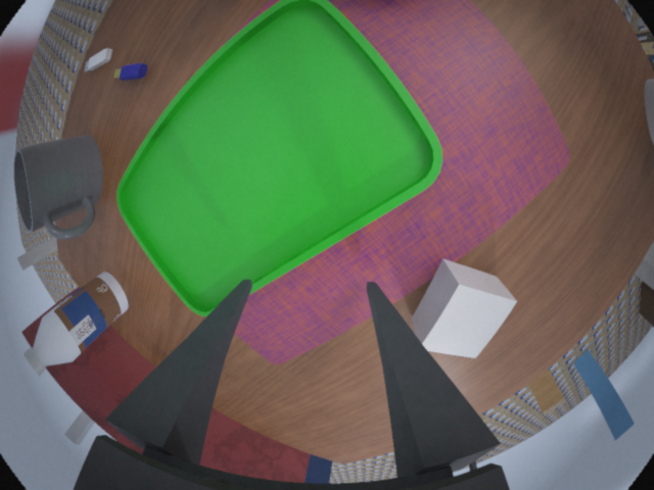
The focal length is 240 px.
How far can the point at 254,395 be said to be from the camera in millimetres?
259

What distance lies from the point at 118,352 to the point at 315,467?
1.669 m

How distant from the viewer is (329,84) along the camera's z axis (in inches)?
4.68

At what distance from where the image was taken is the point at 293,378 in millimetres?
229

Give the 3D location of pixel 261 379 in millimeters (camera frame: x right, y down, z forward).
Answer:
(-75, 154, 240)

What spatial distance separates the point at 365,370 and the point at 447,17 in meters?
0.293

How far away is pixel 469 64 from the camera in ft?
0.333

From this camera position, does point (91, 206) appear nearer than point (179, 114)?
No

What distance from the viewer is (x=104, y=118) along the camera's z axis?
0.143 meters

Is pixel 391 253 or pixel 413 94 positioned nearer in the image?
pixel 413 94

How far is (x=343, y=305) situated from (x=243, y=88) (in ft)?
0.556

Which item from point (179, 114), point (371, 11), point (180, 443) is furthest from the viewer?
point (179, 114)

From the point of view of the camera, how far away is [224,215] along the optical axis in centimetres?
16.1

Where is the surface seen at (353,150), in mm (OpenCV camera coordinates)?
(15, -55, 133)

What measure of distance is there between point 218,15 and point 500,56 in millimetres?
197

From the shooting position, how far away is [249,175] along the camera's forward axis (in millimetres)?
147

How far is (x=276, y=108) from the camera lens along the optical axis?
128 mm
